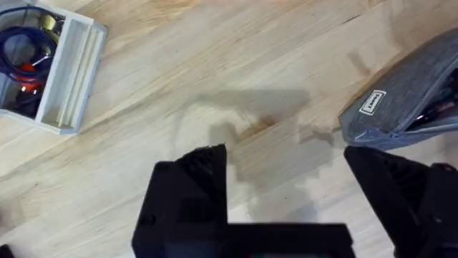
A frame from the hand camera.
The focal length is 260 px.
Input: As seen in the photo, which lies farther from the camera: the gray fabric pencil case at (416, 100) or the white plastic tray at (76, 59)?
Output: The white plastic tray
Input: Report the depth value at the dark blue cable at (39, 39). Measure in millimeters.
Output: 405 mm
